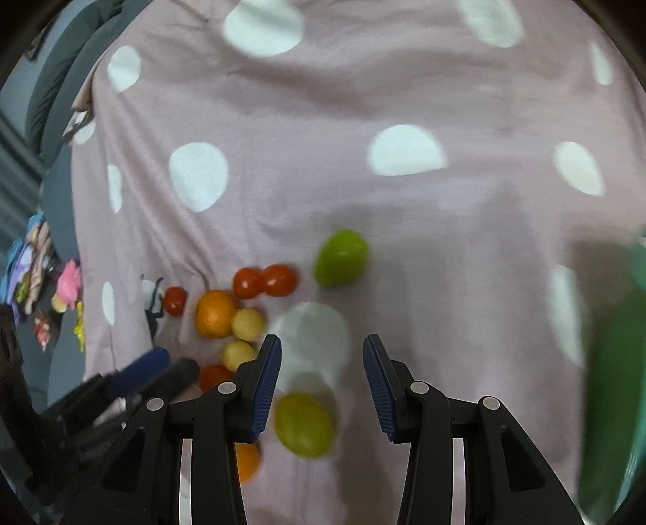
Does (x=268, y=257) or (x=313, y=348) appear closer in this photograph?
(x=313, y=348)

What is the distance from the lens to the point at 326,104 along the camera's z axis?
0.182m

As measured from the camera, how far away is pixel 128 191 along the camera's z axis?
0.218 meters

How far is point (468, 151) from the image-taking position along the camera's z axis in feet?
0.578

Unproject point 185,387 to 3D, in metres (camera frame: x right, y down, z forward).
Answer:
(-0.081, 0.066, 0.121)

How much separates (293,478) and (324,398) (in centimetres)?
6.4

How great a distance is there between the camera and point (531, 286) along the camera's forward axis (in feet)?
0.342

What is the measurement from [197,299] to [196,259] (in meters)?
0.039

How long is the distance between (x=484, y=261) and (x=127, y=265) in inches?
14.80

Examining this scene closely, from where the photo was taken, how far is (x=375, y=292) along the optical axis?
16.9 centimetres

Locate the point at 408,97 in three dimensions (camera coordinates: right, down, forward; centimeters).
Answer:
(7.5, -15.6, 16.5)

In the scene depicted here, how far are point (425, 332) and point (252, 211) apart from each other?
0.168 metres

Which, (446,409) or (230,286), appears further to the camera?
(230,286)

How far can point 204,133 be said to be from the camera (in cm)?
19.4

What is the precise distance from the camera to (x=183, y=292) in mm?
210

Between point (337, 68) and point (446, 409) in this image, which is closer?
point (446, 409)

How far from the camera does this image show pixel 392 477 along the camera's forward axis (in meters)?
0.106

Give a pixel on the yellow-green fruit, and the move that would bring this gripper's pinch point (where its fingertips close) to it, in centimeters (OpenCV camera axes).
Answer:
[305,424], offset (-1.0, 4.5, -0.9)
